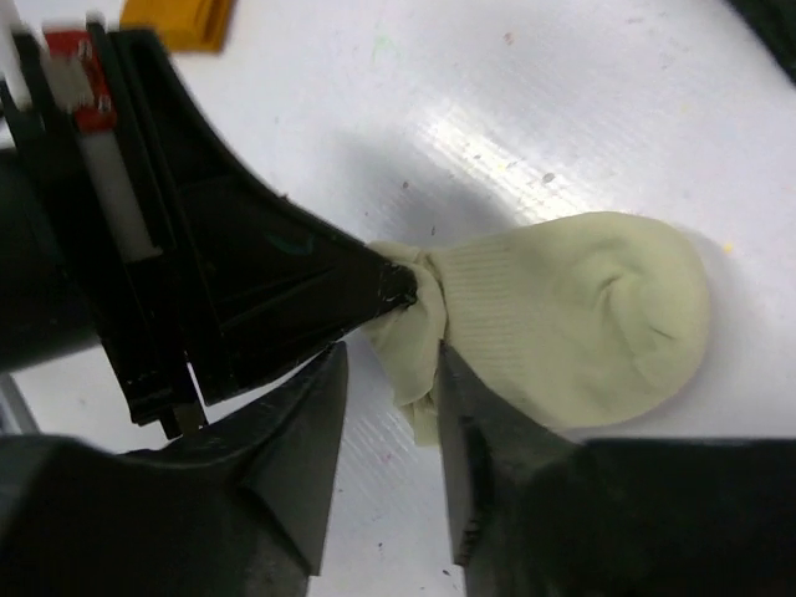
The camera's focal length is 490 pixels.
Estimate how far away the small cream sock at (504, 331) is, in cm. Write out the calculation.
Actual size ≈ 12.1 cm
Opposite edges: (376, 349), (707, 303)
Apparent size = √((707 - 376)² + (349 - 303)²) = 334 px
Distance = focal length × actual size / apparent size = 490 × 12.1 / 334 = 17.8 cm
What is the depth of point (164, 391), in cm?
12.2
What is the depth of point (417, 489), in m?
0.208
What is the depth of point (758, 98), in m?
0.167
